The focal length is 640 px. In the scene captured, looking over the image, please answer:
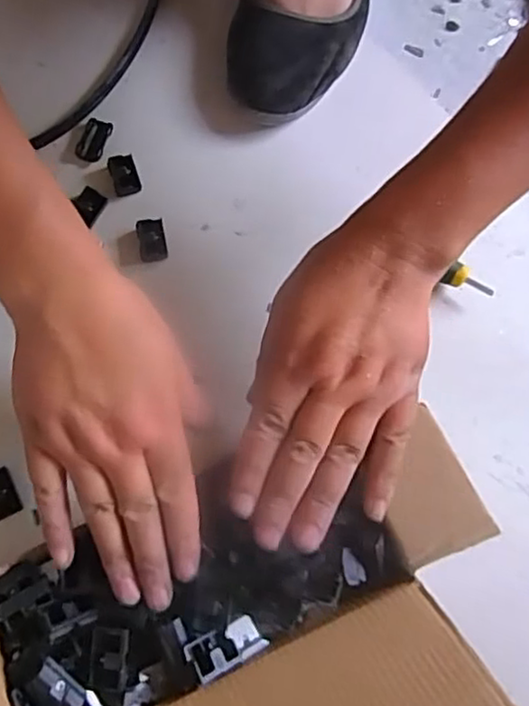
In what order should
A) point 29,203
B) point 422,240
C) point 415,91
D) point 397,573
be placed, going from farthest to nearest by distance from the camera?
point 415,91 > point 397,573 > point 422,240 > point 29,203

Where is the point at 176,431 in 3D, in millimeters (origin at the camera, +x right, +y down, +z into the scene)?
(-46, 39, 335)

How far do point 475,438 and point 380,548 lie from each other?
11.1 centimetres

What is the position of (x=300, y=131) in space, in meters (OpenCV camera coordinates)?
(0.026, -0.165, 0.468)

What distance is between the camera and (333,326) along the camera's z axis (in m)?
0.345

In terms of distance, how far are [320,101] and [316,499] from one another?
0.285 m

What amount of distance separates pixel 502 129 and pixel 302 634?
0.274m

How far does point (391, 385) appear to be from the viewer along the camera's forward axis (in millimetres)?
357

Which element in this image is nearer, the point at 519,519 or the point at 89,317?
the point at 89,317

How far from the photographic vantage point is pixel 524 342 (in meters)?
0.469

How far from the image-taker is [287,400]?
0.350 metres

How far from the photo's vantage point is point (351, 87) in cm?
48.3

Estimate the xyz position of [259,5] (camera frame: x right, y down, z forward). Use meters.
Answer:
(-0.003, -0.258, 0.453)

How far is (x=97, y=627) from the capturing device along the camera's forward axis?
14.04 inches

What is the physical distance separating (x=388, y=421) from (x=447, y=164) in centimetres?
13.7

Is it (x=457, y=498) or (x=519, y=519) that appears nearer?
(x=457, y=498)

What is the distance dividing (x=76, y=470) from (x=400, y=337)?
181mm

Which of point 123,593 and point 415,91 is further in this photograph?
point 415,91

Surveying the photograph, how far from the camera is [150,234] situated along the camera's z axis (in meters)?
0.429

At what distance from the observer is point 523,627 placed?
427 millimetres

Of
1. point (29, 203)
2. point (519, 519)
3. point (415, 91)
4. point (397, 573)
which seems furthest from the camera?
point (415, 91)

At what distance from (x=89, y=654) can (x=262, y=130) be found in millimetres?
348

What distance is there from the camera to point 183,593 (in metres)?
0.358
